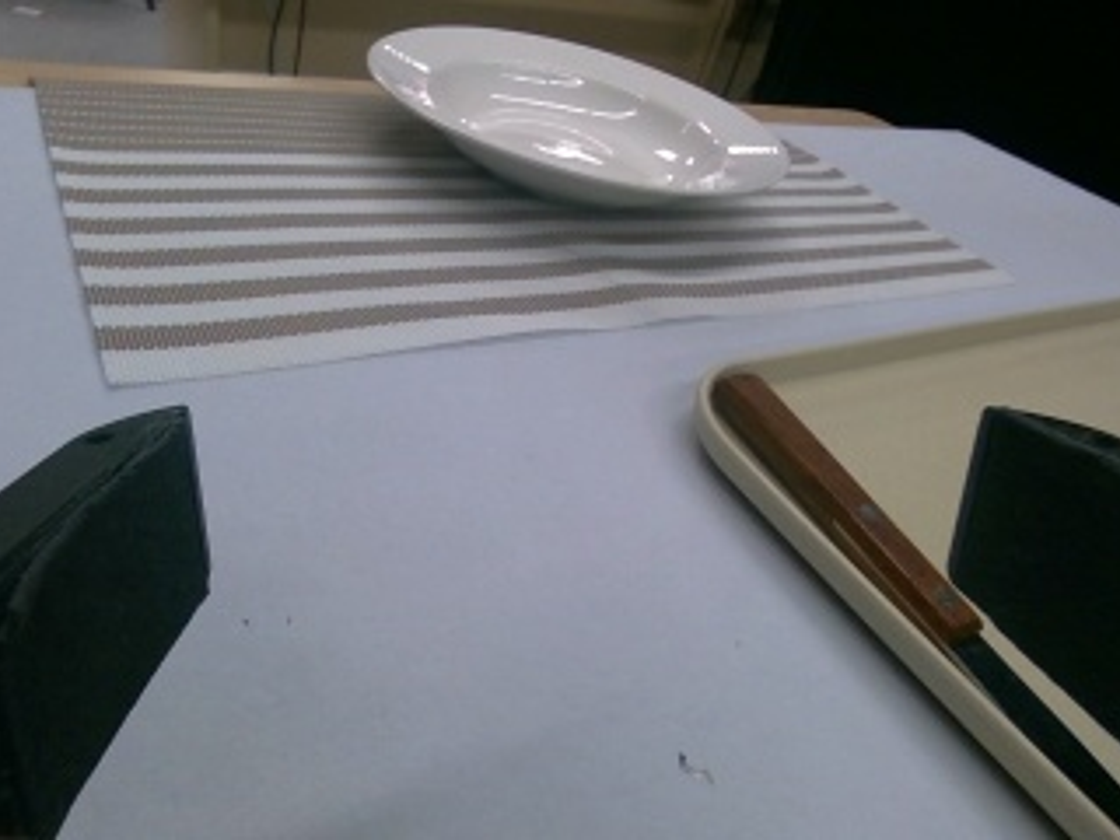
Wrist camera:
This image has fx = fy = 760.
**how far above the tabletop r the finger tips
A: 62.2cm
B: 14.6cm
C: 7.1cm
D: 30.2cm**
C

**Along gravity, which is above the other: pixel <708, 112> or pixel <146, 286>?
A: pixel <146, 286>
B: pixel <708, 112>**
B

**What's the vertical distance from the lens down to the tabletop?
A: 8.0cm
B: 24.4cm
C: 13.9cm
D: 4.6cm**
C

